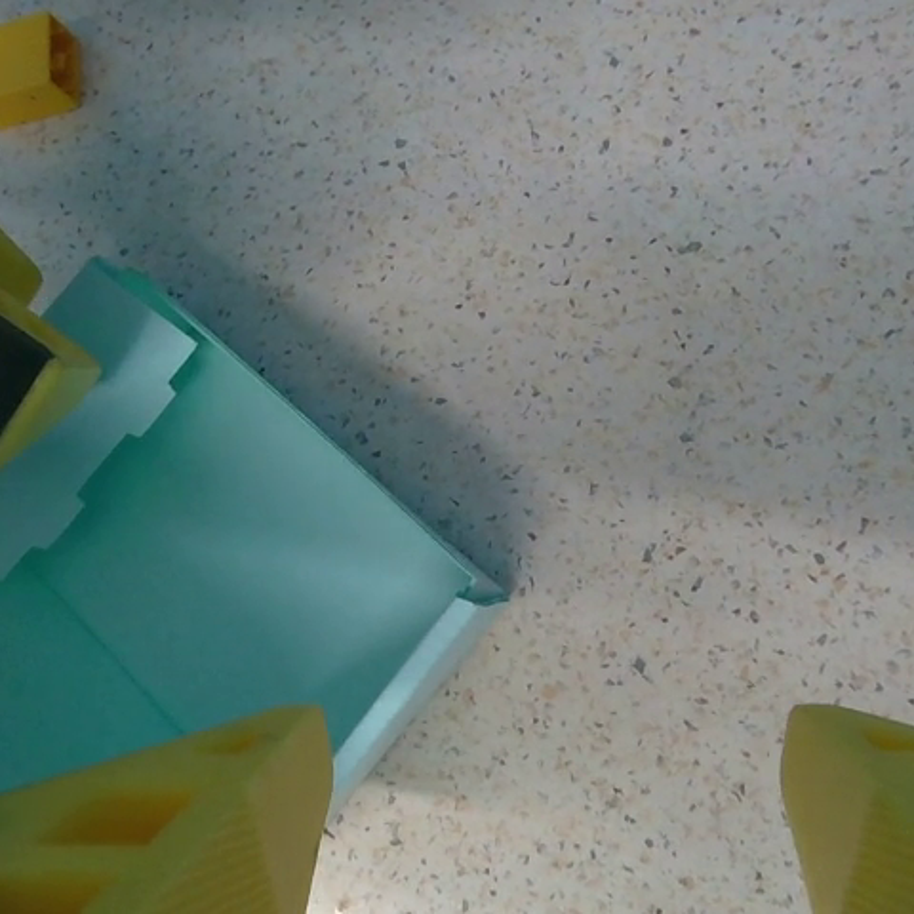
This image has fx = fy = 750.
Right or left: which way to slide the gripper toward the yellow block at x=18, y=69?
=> left
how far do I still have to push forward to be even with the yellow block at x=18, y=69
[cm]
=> 24.5
